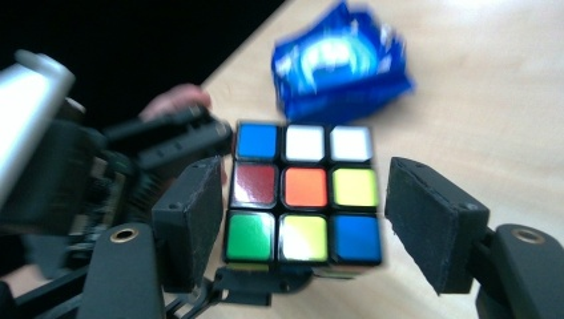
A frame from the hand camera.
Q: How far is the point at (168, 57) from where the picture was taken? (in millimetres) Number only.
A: 777
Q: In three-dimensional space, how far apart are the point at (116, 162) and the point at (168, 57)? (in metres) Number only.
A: 0.730
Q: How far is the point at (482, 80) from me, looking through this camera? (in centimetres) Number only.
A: 24.0
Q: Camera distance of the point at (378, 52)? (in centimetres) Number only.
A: 29.6
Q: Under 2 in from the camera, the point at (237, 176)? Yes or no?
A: no
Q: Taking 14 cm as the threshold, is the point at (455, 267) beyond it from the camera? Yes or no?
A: no
